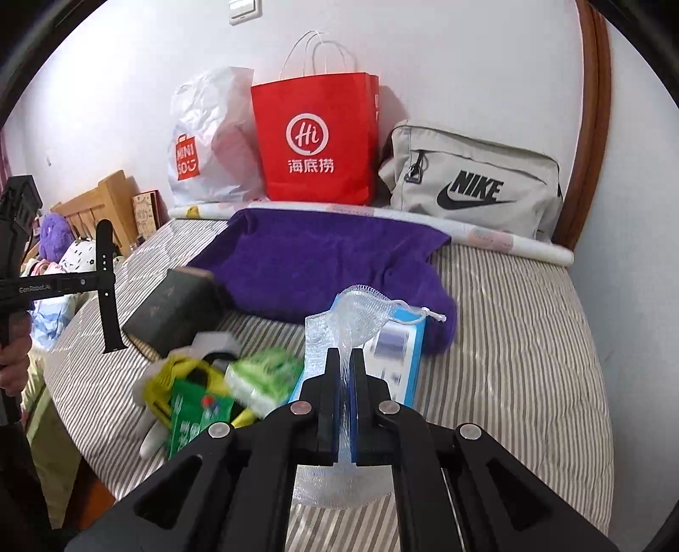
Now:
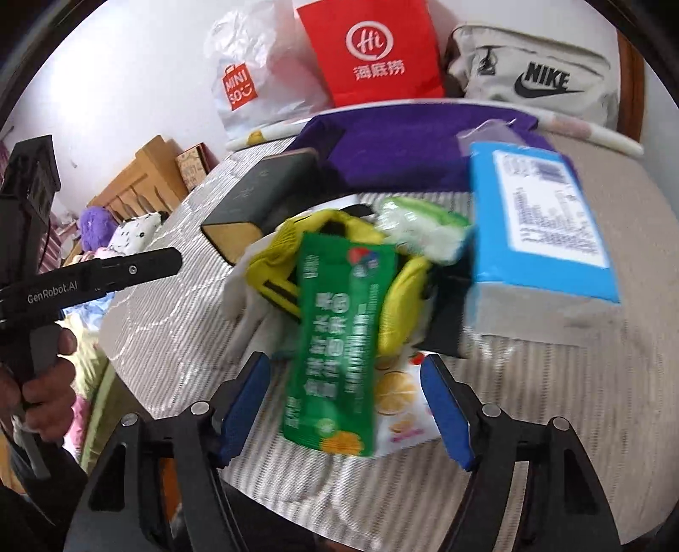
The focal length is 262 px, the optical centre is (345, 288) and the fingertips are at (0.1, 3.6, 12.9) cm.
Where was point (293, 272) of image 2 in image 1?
[169, 400]
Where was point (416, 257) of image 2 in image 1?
[247, 409]
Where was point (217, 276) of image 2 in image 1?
[134, 363]
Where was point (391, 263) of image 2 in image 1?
[227, 412]
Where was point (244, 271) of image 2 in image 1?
[143, 386]
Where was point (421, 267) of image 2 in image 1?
[248, 418]
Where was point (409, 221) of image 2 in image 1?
[242, 386]
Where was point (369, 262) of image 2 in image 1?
[214, 408]
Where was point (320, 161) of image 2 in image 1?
[216, 284]
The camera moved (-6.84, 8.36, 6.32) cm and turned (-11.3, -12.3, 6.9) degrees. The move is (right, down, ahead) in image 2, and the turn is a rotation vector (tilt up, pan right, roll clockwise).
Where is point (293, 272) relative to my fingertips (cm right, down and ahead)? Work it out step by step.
Match in image 1: (169, 400)
Lens distortion: too large to triangulate
Depth by eye ≈ 16.0 cm
Right of the camera = (x - centre x) · depth / focal length = (293 - 345) · 16.0 / 262 = -3.2 cm
Down from the camera = (y - centre y) · depth / focal length = (272 - 288) · 16.0 / 262 = -1.0 cm
Offset = (right, down, depth) - fingertips = (-3.2, -1.0, 16.0) - (0.1, 3.6, 12.9) = (-3.3, -4.6, 3.1) cm
If I closed now, would that point be between the fingertips? no
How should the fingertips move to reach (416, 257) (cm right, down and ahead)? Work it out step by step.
Match in image 1: (247, 409)
Lens distortion: too large to triangulate
Depth by eye ≈ 15.0 cm
Right of the camera ≈ 4.3 cm
Down from the camera ≈ -1.8 cm
Offset = (right, down, depth) - fingertips = (4.3, -1.8, 15.0) - (0.1, 3.6, 12.9) = (4.2, -5.4, 2.1) cm
If I closed now, would that point be between the fingertips? no
